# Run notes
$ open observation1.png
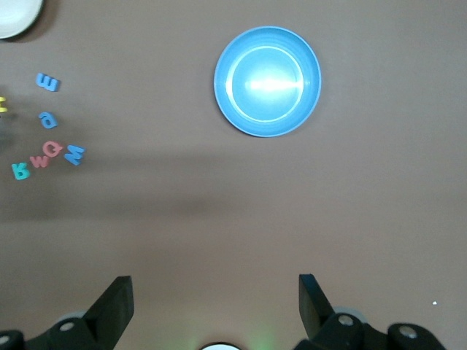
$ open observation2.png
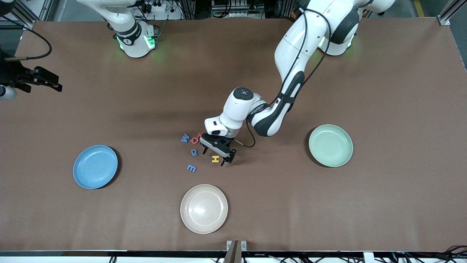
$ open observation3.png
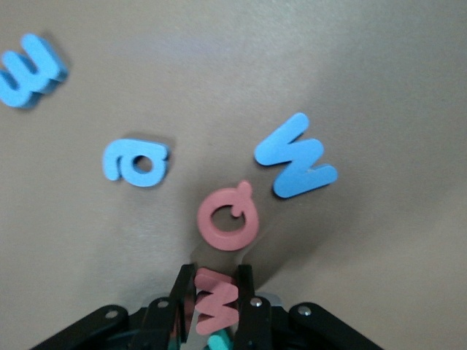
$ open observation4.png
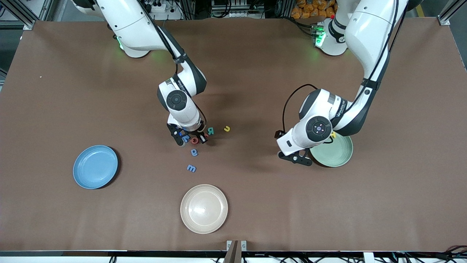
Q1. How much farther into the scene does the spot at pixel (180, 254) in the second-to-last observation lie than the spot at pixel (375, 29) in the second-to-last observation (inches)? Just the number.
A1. 1.0

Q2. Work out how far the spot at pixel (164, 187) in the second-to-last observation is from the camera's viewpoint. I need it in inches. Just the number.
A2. 6.1

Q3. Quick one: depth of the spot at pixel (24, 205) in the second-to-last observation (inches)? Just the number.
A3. 6.4

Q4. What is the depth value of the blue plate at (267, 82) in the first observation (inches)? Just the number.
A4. 21.2

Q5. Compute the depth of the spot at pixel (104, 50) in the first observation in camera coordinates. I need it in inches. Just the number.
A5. 21.0

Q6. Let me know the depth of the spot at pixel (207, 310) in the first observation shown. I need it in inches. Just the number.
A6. 25.7

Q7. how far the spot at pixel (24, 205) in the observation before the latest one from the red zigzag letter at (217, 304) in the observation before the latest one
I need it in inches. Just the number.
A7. 4.9

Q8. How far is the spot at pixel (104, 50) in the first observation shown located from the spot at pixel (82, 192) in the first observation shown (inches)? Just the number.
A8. 11.5

